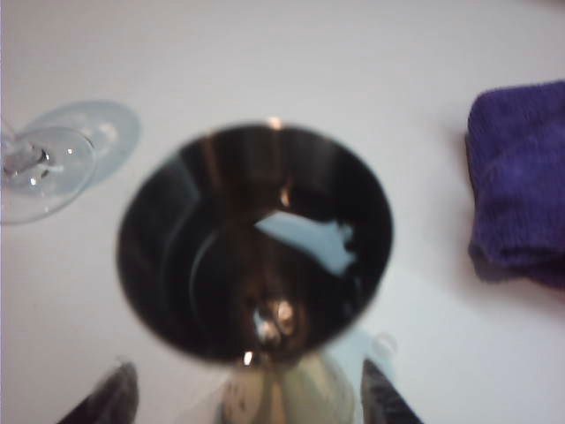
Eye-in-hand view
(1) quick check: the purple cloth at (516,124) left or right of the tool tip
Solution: To center on the purple cloth at (516,124), the arm must translate right.
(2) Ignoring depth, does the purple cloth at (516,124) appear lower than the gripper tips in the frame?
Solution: No.
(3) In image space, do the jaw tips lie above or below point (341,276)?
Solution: In the image, the jaw tips are below point (341,276).
